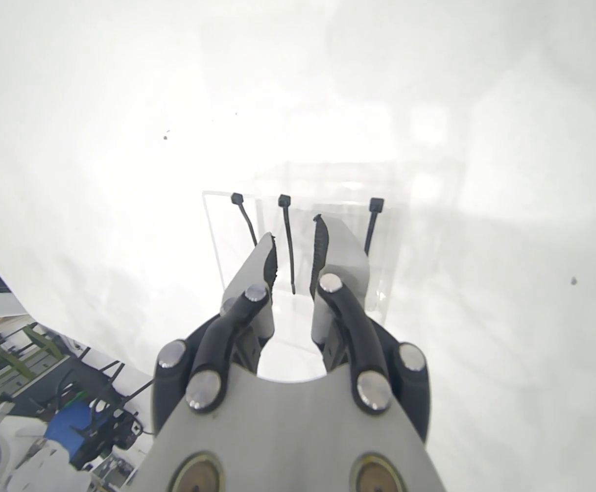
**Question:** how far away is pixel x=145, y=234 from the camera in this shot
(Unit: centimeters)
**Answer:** 21.2 centimeters

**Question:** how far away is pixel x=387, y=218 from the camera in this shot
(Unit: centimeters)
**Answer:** 12.4 centimeters

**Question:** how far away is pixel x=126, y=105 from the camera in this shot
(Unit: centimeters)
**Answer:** 14.7 centimeters

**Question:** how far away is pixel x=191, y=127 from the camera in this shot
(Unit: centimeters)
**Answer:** 13.8 centimeters

